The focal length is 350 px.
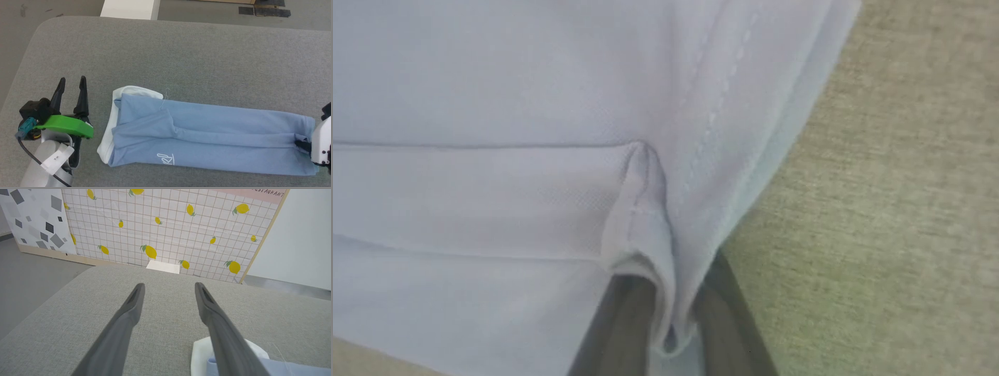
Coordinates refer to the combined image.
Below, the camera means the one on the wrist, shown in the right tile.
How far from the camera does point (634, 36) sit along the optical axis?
3.30 inches

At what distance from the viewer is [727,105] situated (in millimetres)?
79

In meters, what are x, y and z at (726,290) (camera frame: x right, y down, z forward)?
(0.013, 0.021, 0.074)

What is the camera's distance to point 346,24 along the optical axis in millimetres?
99

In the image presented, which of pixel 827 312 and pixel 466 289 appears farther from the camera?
pixel 466 289

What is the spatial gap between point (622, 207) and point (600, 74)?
34 millimetres

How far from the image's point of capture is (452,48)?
9.4cm

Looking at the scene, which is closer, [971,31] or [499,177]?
[971,31]

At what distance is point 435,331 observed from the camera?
0.128m

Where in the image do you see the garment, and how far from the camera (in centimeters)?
(489,139), 10.0 centimeters

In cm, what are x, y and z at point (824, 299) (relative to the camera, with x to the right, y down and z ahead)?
(4.2, 2.9, 9.3)

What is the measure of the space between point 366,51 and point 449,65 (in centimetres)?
3.0

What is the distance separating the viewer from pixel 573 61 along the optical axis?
89 mm

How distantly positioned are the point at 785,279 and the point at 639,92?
6.2 centimetres

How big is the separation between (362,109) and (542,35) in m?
0.069

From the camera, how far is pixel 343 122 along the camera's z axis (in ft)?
0.360

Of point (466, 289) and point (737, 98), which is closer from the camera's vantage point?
point (737, 98)

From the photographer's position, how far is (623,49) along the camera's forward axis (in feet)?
0.281
